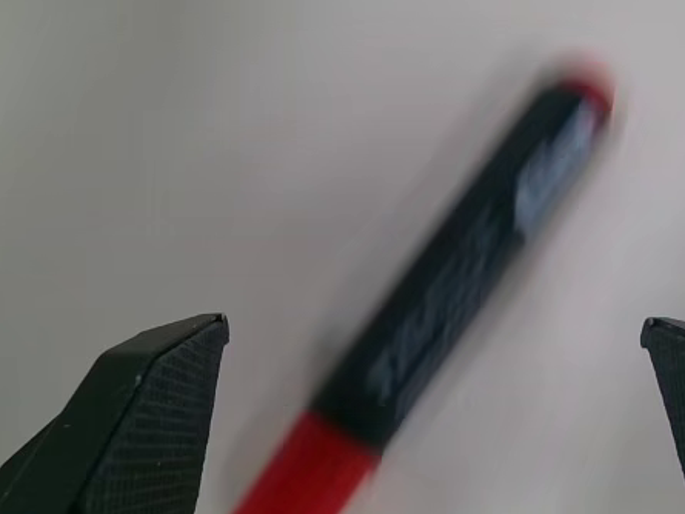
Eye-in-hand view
Find the depth of point (x=388, y=191). No need to be exact.
Answer:
14 centimeters
Depth estimate for the marker seen at (x=422, y=323), please. No need to be exact.
Answer:
12 centimeters
